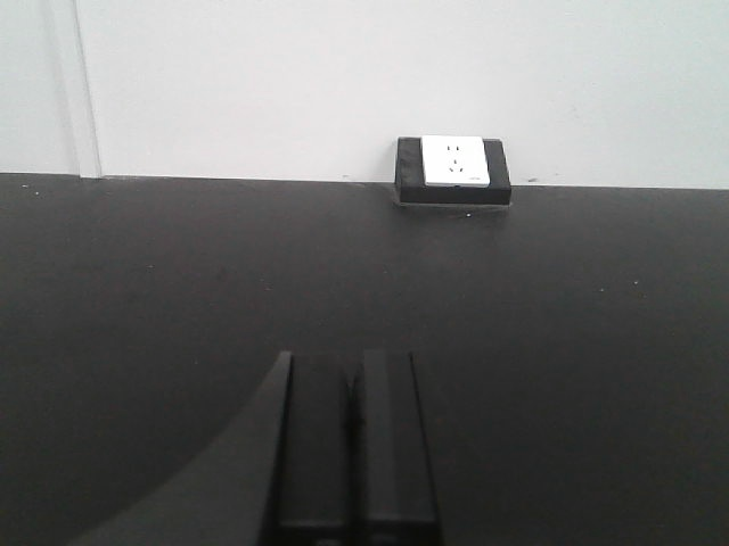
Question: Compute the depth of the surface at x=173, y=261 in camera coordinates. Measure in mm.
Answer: 565mm

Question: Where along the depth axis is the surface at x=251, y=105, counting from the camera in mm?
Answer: 776mm

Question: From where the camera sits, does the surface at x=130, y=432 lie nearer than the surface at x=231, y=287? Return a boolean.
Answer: true

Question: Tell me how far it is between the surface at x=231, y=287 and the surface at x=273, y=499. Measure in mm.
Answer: 457mm

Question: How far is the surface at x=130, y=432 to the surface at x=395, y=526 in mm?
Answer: 314mm

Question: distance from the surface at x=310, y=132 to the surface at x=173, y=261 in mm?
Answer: 313mm

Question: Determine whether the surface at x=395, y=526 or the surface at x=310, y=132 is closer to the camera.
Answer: the surface at x=395, y=526

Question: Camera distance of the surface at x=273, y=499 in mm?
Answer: 75mm

